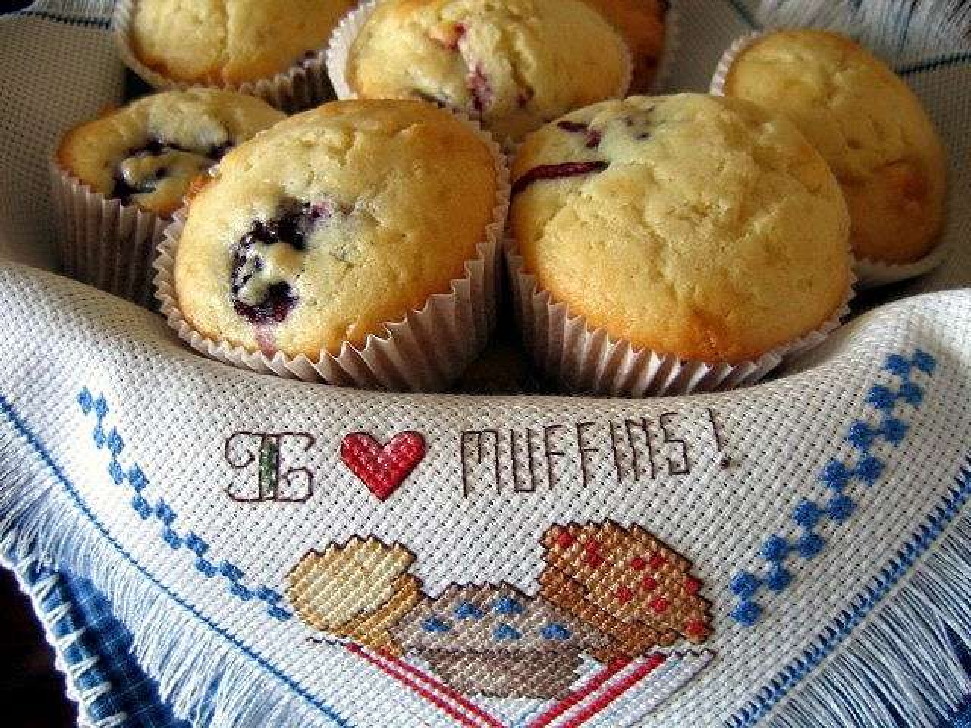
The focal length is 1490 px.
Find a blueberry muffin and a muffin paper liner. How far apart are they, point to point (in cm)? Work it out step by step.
Blueberry muffin: pixel (681, 225), depth ~ 29.4 cm
Muffin paper liner: pixel (402, 342), depth ~ 29.8 cm
Gap across the image ~ 6.0 cm
Depth gap = 29.8 - 29.4 = 0.4 cm
Distance = sqrt(gap across the image**2 + depth gap**2) = sqrt(6.0**2 + 0.4**2) = 6.0 cm
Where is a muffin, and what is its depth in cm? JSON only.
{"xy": [348, 243], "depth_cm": 29.5}
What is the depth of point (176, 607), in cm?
27.6
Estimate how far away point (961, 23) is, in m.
0.36
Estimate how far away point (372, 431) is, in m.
0.27
